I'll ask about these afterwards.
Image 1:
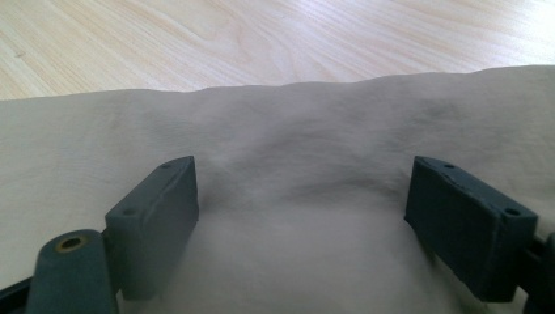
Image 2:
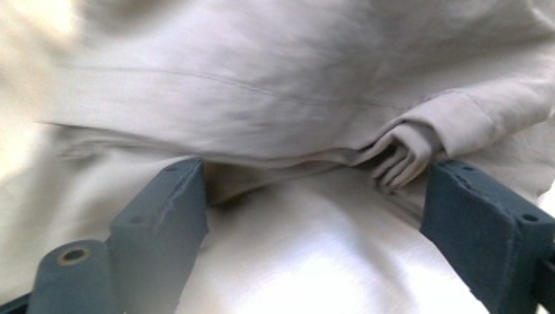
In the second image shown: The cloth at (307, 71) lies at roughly 10.1 centimeters from the camera.
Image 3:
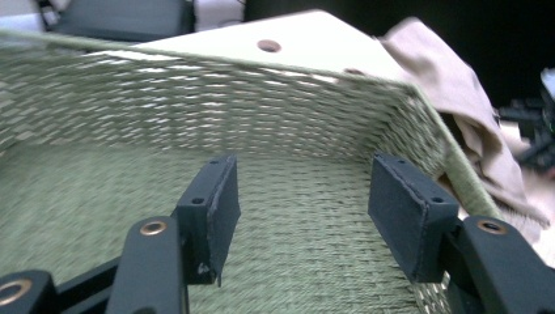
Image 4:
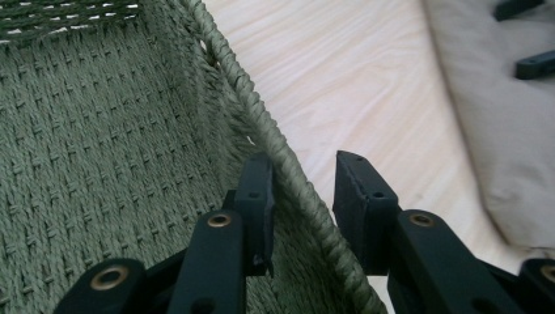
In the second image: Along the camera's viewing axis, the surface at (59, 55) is 22.6 centimeters out.
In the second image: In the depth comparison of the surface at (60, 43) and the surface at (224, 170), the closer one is the surface at (224, 170).
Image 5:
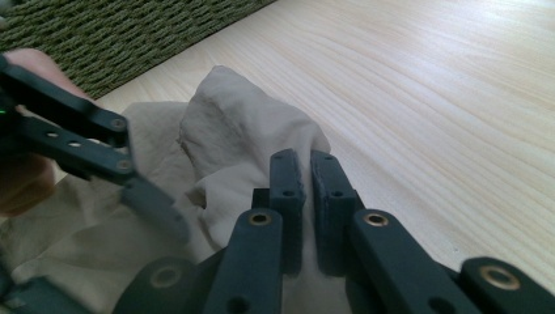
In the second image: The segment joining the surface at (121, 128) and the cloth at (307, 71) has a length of 5.8 centimeters.
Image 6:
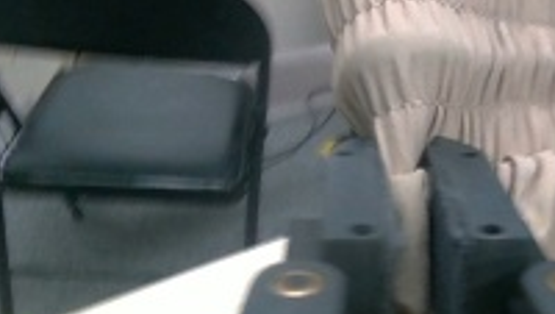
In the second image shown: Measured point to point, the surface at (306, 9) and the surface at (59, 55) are 20.3 centimeters apart.
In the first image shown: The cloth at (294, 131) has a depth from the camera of 13.2 centimeters.
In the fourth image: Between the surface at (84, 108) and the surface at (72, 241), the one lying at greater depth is the surface at (84, 108).
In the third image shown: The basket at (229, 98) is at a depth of 28.9 centimeters.
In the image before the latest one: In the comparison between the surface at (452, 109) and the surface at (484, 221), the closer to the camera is the surface at (484, 221).
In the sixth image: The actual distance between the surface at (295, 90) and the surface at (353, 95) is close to 187.6 centimeters.
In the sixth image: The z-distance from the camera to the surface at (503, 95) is 14.5 centimeters.
